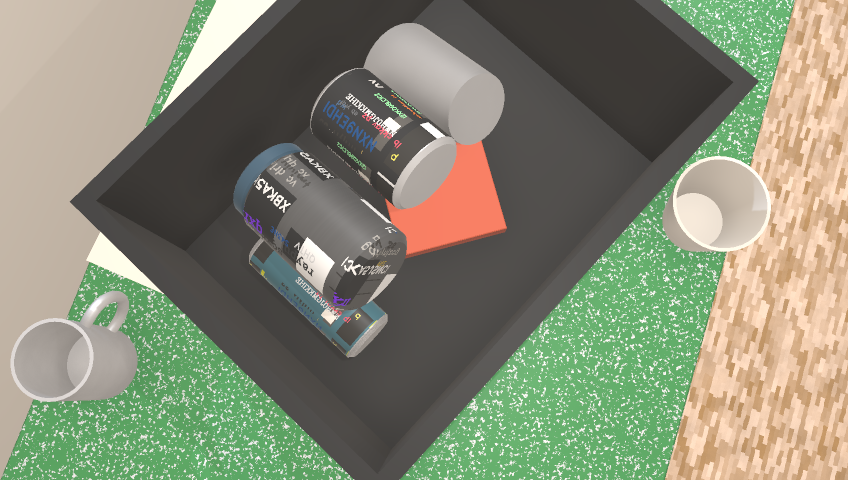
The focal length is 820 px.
<question>How distant is the can seen at x=383, y=138 from the jar seen at x=319, y=226?
A: 9 centimeters B: 4 centimeters C: 6 centimeters D: 13 centimeters</question>
<answer>A: 9 centimeters</answer>
<question>The cup seen at x=717, y=206 vs the jar seen at x=319, y=226: is the first one farther from the camera?
A: No B: Yes</question>
<answer>B: Yes</answer>
<question>Depth to the can seen at x=383, y=138, please.
A: 231 centimeters B: 123 centimeters C: 66 centimeters</question>
<answer>C: 66 centimeters</answer>
<question>depth check: point x=567, y=159 beyond point x=97, y=340?
A: Yes B: No</question>
<answer>A: Yes</answer>
<question>camera to point x=297, y=310 distance pls
A: 116 centimeters B: 78 centimeters</question>
<answer>B: 78 centimeters</answer>
<question>What's the camera depth reading for point x=572, y=466?
A: 76 centimeters B: 148 centimeters</question>
<answer>A: 76 centimeters</answer>
<question>the depth at point x=430, y=51?
A: 71 centimeters B: 111 centimeters C: 173 centimeters</question>
<answer>A: 71 centimeters</answer>
